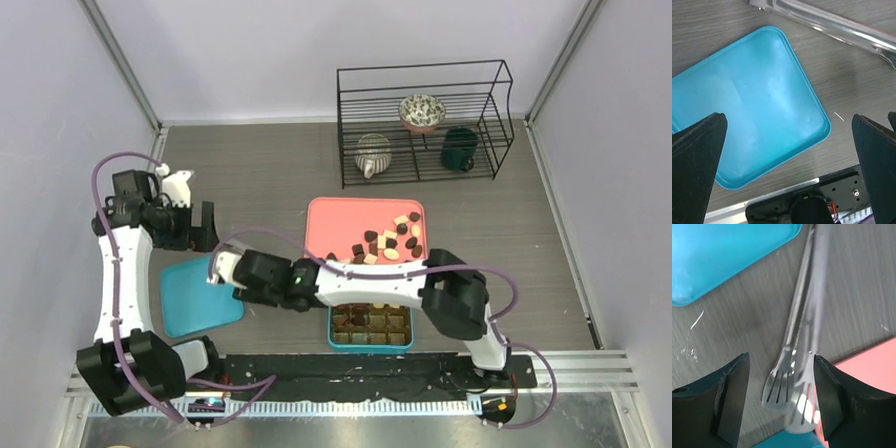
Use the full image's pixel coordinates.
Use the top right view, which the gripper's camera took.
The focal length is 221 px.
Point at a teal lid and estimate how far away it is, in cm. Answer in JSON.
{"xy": [742, 123], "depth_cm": 30.7}
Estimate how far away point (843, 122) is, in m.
0.341
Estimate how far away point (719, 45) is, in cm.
27.0
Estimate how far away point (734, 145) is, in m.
0.314
